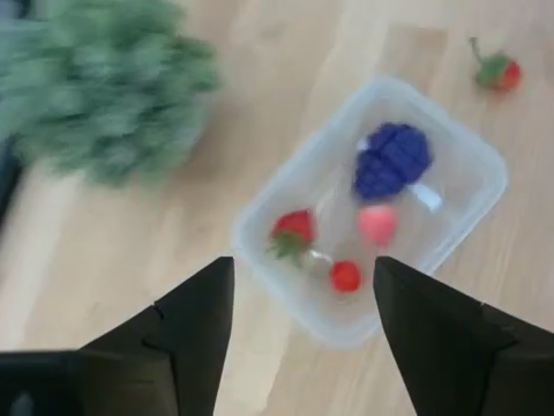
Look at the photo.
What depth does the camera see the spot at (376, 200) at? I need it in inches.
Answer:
Roughly 12.0 in from the viewpoint.
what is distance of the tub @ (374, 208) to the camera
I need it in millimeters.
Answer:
About 277 mm.
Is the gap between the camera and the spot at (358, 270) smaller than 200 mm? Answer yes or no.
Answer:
No
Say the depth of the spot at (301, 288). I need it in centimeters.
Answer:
30.6 cm from the camera.
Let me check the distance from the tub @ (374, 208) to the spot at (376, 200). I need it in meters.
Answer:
Roughly 0.030 m.
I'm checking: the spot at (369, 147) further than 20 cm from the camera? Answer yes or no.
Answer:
Yes
